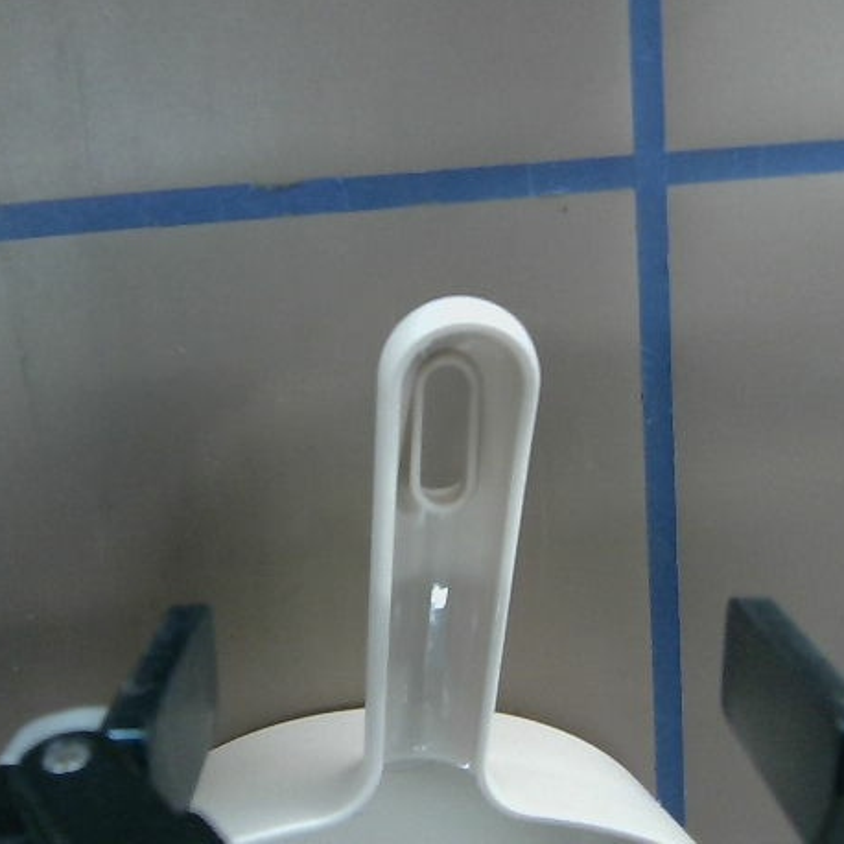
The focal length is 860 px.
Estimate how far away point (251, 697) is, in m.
0.274
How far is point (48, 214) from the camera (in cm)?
24.4
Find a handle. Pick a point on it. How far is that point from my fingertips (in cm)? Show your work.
Where the fingertips would meet: pixel (469, 608), depth: about 15.9 cm
Handle: pixel (459, 369), depth: about 26.3 cm
Ahead = object depth - fingertip depth = 26.3 - 15.9 = 10.4 cm
Right of the fingertips: about 0.5 cm
Down from the fingertips: about -4.8 cm
Total distance = sqrt(ahead^2 + right^2 + down^2) = sqrt(10.4^2 + 0.5^2 + (-4.8)^2) = 11.5 cm
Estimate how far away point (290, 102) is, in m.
0.246
